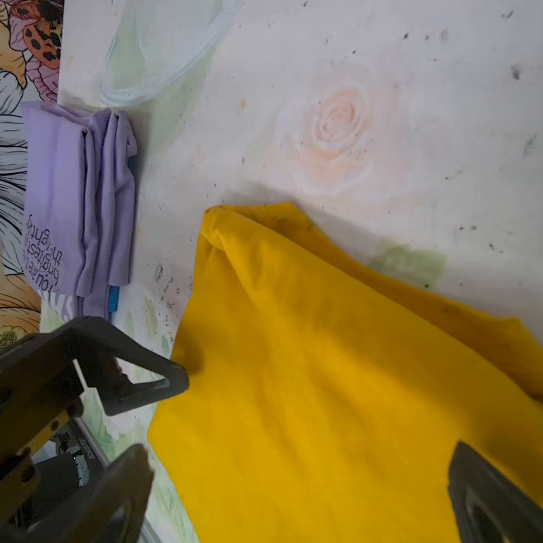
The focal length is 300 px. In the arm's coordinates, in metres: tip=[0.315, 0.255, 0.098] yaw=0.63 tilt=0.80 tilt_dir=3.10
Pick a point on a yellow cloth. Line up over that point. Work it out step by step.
Yellow cloth: pixel (347, 372)
Going straight down, the gripper lands at: (362, 411)
Offset right in the image ≈ -0.005 m
Offset up in the image ≈ 0.016 m
Image right, in the arm's axes = (cos(yaw), sin(yaw)) = (cos(0.63), sin(0.63)) = (0.808, 0.589)
Image up, in the arm's axes = (-sin(yaw), cos(yaw)) = (-0.589, 0.808)
Move = offset right * image right + offset up * image up = -0.005 * (0.808, 0.589) + 0.016 * (-0.589, 0.808) = (-0.013, 0.010) m
Target = tip + move = (0.315, 0.255) + (-0.013, 0.010) = (0.302, 0.265) m
Length of the move = sqrt((-0.013)^2 + 0.010^2) = 0.016 m
Lined up before the move (within 0.02 m)? 0.016 < 0.02, so yes
